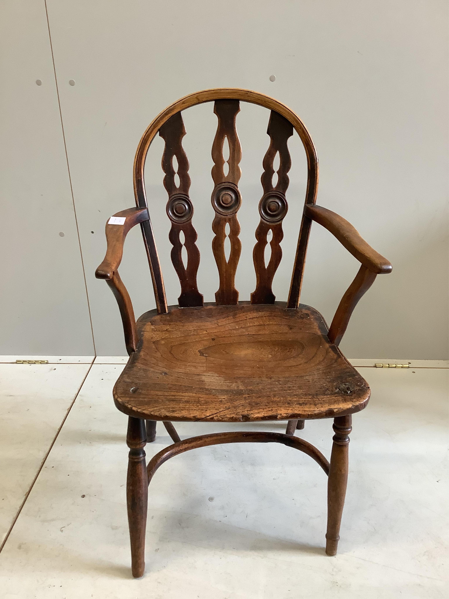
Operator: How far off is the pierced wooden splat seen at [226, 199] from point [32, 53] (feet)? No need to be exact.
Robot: 2
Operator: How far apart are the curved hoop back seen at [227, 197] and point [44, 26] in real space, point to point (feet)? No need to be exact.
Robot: 2
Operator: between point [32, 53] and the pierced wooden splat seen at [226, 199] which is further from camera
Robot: point [32, 53]
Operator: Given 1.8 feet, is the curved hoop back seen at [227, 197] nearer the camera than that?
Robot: No.
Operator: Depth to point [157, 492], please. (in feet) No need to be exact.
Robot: 4
